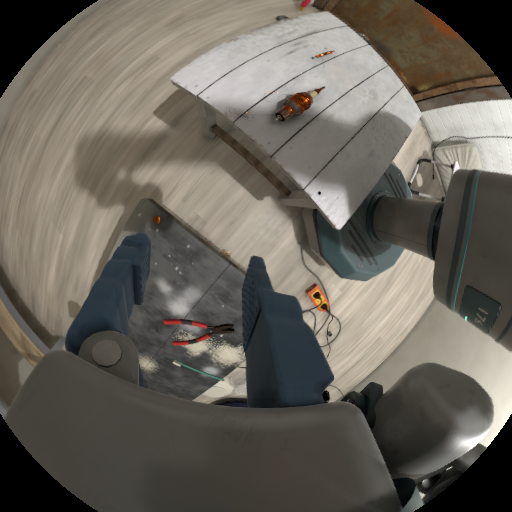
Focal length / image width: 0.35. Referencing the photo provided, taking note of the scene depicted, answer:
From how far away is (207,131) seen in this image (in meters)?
0.471

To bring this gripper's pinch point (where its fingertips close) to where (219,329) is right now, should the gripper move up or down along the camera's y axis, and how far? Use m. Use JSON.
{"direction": "down", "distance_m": 0.169}

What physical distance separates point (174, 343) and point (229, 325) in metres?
0.165

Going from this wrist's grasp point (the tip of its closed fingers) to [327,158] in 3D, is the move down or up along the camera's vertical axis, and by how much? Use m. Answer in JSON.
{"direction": "up", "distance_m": 0.205}

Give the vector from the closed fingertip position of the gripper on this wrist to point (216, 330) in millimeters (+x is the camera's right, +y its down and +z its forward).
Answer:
(-90, 173, 275)

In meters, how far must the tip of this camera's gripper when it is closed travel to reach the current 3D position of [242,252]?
0.543

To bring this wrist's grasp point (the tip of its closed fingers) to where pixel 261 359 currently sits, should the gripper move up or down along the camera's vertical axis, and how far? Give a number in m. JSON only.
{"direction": "down", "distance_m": 0.025}

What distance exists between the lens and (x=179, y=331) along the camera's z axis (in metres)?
0.415

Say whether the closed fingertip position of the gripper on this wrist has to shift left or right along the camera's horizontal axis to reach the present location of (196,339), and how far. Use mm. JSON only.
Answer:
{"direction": "left", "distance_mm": 147}

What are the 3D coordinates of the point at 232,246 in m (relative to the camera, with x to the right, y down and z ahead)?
(-0.088, -0.035, 0.671)

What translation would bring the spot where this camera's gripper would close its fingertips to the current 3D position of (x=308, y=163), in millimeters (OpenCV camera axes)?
(107, -187, 156)

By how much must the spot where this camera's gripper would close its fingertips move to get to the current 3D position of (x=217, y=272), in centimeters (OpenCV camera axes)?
(-7.5, 2.2, 24.2)

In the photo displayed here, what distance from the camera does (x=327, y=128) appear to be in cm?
28.2

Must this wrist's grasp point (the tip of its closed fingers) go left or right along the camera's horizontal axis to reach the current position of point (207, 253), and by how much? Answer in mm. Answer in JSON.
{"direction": "left", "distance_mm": 93}

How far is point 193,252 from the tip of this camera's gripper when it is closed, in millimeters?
253

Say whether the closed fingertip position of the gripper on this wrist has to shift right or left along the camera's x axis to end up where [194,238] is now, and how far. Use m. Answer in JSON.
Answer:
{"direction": "left", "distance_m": 0.118}

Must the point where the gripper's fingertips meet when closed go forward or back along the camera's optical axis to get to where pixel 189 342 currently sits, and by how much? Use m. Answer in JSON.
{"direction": "forward", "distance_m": 0.274}

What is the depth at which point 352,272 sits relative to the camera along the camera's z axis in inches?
22.95
